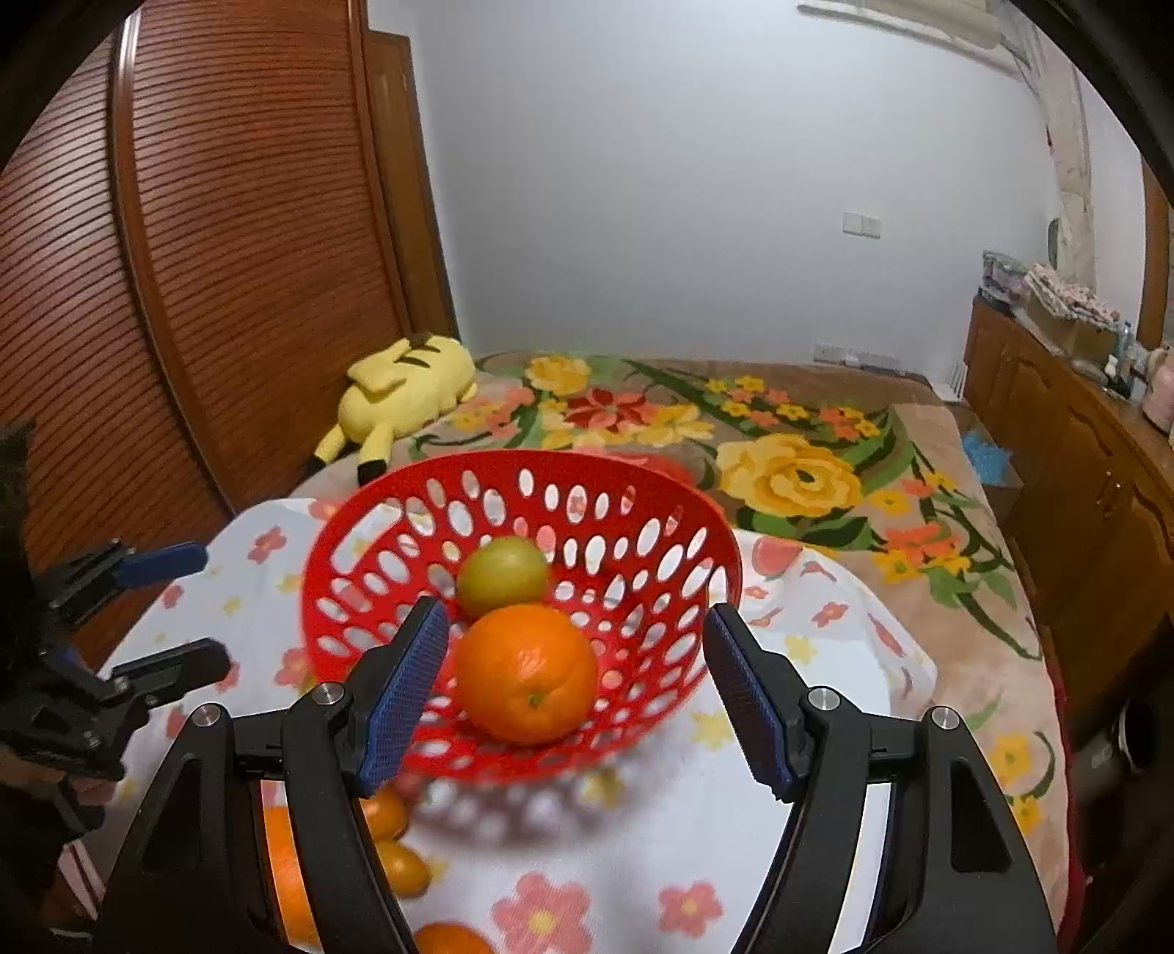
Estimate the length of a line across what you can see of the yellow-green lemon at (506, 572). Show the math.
Actual size ≈ 6.5 cm
Opposite edges: (455, 586), (547, 561)
Apparent size = sqrt((547 - 455)^2 + (586 - 561)^2) = 95 px
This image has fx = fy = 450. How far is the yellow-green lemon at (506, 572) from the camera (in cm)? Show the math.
Depth = focal length * actual size / apparent size = 450 * 6.5 / 95 = 30.8 cm
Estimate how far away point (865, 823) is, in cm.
16.2
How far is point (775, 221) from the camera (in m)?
1.501
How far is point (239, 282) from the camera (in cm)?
68.2
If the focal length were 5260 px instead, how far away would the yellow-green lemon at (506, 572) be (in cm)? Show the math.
Depth = focal length * actual size / apparent size = 5260 * 6.5 / 95 = 359.9 cm
